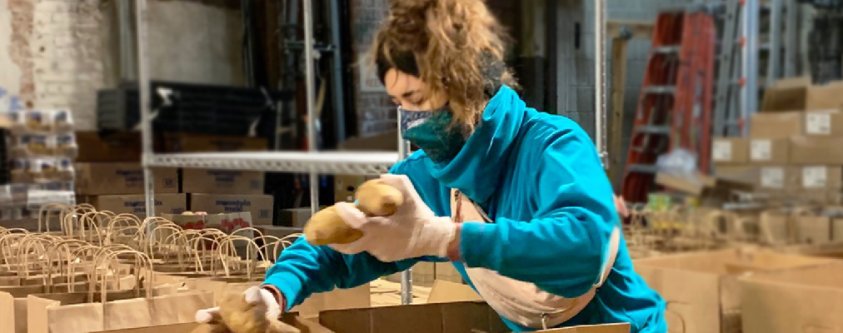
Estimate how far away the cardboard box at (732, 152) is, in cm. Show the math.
Opposite edges: (711, 150), (748, 150)
Physical span ≈ 15.3 cm
Span in the image = 748 − 711 = 37 px
Focal length ≈ 900 px
Distance = focal length × physical span / span in the image = 900 × 15.3 / 37 = 372.2 cm
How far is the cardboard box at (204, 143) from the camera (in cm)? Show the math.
Opposite edges: (156, 142), (268, 142)
Physical span ≈ 30.6 cm
Span in the image = 268 − 156 = 112 px
Distance = focal length × physical span / span in the image = 900 × 30.6 / 112 = 245.9 cm
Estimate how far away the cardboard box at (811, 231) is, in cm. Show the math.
Opposite edges: (797, 229), (830, 229)
Physical span ≈ 11.8 cm
Span in the image = 830 − 797 = 33 px
Distance = focal length × physical span / span in the image = 900 × 11.8 / 33 = 321.8 cm
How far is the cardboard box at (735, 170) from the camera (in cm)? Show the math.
Opposite edges: (714, 170), (755, 170)
Physical span ≈ 16.8 cm
Span in the image = 755 − 714 = 41 px
Distance = focal length × physical span / span in the image = 900 × 16.8 / 41 = 368.8 cm
